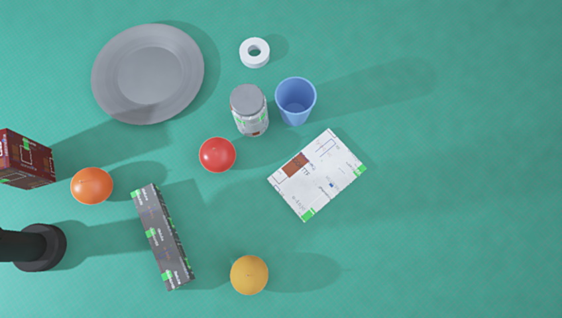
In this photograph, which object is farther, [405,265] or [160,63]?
[160,63]

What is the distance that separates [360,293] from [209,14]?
0.71 m

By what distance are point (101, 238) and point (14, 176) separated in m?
0.19

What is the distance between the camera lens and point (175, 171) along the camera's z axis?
0.74 meters

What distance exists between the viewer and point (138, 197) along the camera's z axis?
27.19 inches

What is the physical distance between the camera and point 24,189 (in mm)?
728

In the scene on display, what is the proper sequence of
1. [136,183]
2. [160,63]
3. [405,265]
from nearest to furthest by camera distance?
[405,265] < [136,183] < [160,63]

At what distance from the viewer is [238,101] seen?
651mm

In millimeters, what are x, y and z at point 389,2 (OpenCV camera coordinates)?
(262, -379, 851)

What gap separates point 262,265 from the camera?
0.64 meters

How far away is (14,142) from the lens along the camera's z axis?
25.44 inches

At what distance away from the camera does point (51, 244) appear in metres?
0.67

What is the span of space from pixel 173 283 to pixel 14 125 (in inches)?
20.23

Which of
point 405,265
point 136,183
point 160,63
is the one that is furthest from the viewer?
point 160,63

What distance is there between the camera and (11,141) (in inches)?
25.18

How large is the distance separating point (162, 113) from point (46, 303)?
43.2 centimetres

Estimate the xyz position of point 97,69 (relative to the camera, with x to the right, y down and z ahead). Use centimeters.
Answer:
(-41.5, -20.3, 79.6)

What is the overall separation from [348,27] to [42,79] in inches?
28.42

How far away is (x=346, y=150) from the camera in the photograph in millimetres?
739

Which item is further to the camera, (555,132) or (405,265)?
(555,132)

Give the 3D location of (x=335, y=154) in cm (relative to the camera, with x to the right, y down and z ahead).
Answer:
(11.5, -1.0, 73.8)

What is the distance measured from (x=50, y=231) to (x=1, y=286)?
14.7cm
